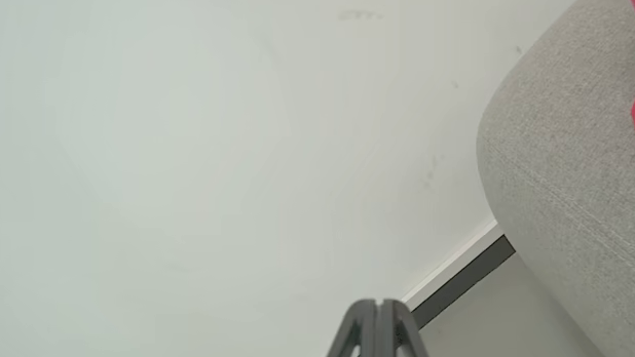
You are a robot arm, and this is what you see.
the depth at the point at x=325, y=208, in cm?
Depth: 73.9 cm.

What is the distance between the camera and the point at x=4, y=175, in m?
Its depth is about 0.705 m.

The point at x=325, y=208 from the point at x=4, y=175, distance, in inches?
roughly 16.3 in

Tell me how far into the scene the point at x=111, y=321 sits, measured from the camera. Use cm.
It's about 78.2 cm away.

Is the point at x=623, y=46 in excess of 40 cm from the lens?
no

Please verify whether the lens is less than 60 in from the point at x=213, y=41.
yes

